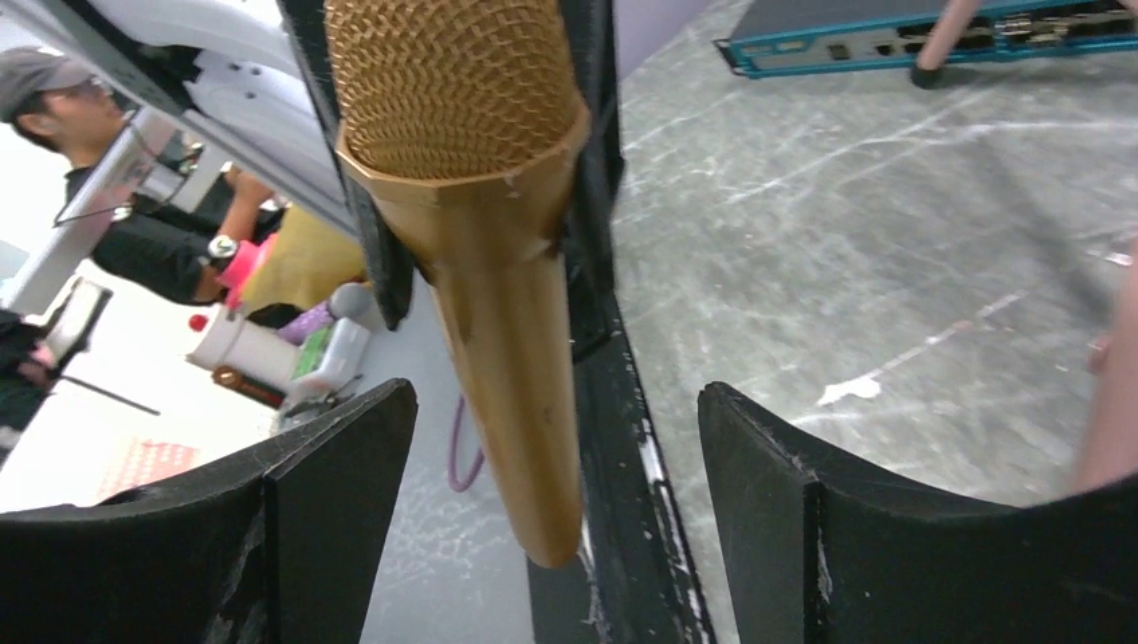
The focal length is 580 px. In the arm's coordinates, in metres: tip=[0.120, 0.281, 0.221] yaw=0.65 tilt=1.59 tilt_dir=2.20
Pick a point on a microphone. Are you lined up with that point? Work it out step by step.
Microphone: at (463, 128)
Spot straight below the gripper: (557, 392)
Gap right in the picture ~ 0.035 m (measured parallel to the ground, though from here the point appears left of the landing spot)
Gap up in the picture ~ 0.002 m
Picture right, in the arm's axes = (cos(yaw), sin(yaw)) = (cos(0.65), sin(0.65)) = (0.796, 0.605)
Picture up, in the arm's axes = (-sin(yaw), cos(yaw)) = (-0.605, 0.796)
Move = gap right * picture right + gap up * picture up = 0.035 * (0.796, 0.605) + 0.002 * (-0.605, 0.796) = (0.027, 0.023) m
Goal = tip + move = (0.120, 0.281) + (0.027, 0.023) = (0.147, 0.304) m
Length of the move = sqrt(0.027**2 + 0.023**2) = 0.035 m
Lined up (within 0.02 m)? 0.035 >= 0.02, so no
